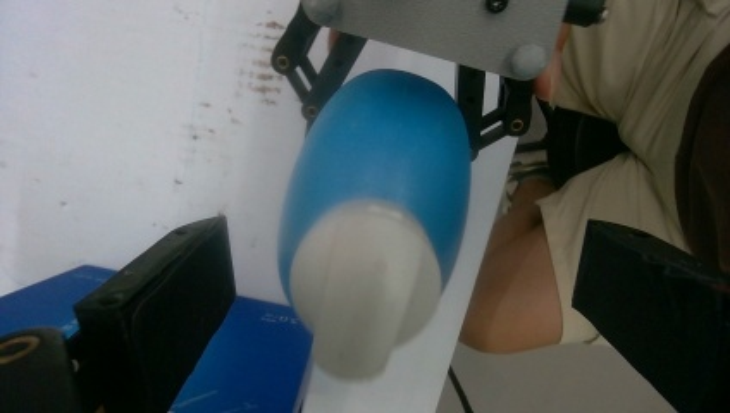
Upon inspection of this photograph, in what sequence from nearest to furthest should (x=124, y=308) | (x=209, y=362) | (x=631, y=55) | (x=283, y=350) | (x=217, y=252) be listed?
(x=124, y=308)
(x=217, y=252)
(x=209, y=362)
(x=283, y=350)
(x=631, y=55)

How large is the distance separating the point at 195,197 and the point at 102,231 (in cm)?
9.9

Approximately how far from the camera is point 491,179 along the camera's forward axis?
0.359m

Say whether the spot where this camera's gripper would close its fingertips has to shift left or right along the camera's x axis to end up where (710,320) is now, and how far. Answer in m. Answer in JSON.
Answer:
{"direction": "right", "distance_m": 0.047}

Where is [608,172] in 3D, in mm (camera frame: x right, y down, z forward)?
(292, -41, 445)

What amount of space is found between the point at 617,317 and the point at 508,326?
0.394 metres

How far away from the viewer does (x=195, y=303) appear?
8.0 centimetres

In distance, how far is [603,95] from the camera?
0.442m

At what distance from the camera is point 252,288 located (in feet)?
1.217

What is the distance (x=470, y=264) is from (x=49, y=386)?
35.4 cm

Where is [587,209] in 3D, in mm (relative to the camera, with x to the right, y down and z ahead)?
(261, 2, 435)

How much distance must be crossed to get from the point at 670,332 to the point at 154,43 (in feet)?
1.331

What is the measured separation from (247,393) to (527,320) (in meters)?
0.325

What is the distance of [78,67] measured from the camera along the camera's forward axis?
1.118 ft

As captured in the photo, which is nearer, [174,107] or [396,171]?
[396,171]

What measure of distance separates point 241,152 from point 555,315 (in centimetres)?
38.7

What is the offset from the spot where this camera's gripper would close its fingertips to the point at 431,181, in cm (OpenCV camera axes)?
(1.2, -1.6, 1.0)

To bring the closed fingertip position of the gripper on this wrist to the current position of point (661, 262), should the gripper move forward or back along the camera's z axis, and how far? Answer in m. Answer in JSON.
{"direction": "back", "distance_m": 0.043}

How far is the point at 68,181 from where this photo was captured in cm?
35.5

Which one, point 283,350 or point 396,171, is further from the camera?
point 283,350

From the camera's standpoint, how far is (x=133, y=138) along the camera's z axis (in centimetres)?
35.0

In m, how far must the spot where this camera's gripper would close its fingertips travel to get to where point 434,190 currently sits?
0.022

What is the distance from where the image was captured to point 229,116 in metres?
0.348

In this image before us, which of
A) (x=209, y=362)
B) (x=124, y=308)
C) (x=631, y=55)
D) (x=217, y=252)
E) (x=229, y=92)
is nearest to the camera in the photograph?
(x=124, y=308)

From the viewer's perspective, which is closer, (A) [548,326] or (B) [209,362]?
(B) [209,362]

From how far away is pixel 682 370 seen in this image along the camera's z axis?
6.7 cm

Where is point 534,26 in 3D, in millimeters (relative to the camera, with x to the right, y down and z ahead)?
(53, -57, 117)
